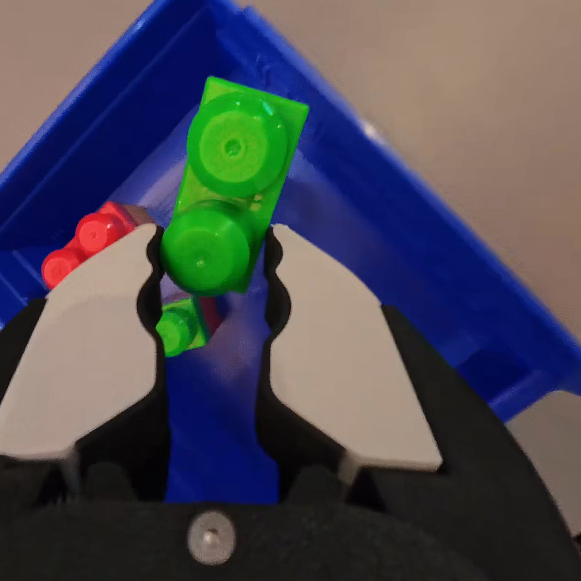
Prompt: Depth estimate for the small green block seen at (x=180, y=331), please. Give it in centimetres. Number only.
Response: 22.7

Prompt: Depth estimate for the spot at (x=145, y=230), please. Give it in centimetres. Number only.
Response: 11.1

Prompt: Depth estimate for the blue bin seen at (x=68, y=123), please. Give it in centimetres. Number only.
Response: 19.2

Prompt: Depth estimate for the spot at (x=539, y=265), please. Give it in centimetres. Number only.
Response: 30.4

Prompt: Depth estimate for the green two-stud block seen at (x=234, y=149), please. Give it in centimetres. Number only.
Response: 10.1

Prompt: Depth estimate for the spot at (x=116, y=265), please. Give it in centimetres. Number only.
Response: 9.6

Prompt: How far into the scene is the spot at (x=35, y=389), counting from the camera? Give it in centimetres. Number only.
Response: 6.5

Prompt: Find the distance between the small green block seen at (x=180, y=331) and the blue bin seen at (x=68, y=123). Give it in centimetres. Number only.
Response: 13.0

